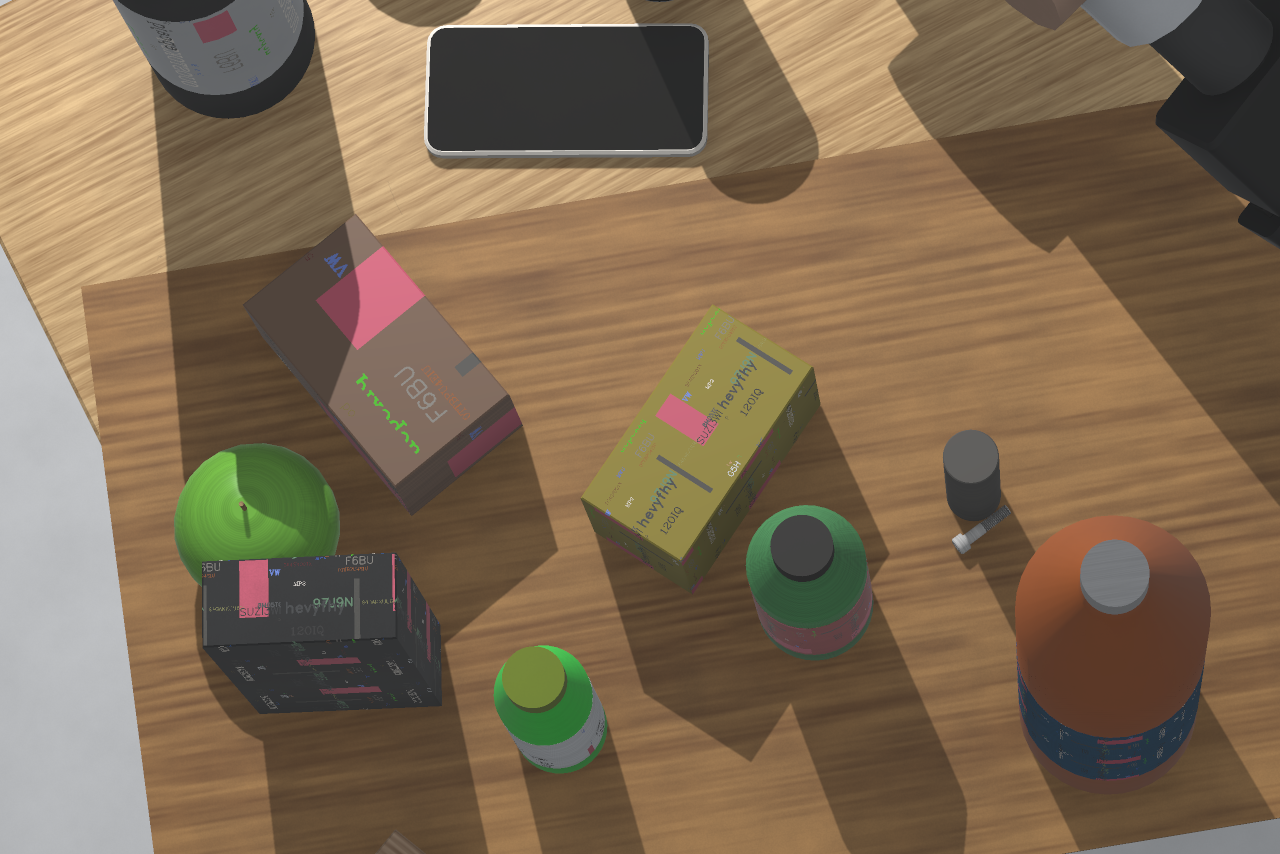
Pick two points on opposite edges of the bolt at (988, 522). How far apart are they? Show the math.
True span ≈ 3.3 cm
Endpoints: (956, 547), (1007, 509)
Span in pixels = √((1007 − 956)² + (547 − 509)²) = 64 px
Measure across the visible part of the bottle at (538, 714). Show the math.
True span ≈ 4.6 cm
Endpoints: (507, 730), (593, 687)
Span in pixels = √((593 − 507)² + (730 − 687)²) = 96 px
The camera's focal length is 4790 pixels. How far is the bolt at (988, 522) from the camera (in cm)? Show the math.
Distance from the camera = focal length × true span ÷ span in pixels = 4790 × 3.3 ÷ 64 = 247.0 cm
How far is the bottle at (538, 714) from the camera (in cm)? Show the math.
Distance from the camera = focal length × true span ÷ span in pixels = 4790 × 4.6 ÷ 96 = 229.5 cm
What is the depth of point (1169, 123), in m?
2.177
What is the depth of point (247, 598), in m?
2.257
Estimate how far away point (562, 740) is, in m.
2.319
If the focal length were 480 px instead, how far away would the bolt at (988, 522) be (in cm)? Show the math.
Distance from the camera = focal length × true span ÷ span in pixels = 480 × 3.3 ÷ 64 = 24.8 cm
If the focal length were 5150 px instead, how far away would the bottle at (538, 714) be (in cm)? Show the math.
Distance from the camera = focal length × true span ÷ span in pixels = 5150 × 4.6 ÷ 96 = 246.8 cm
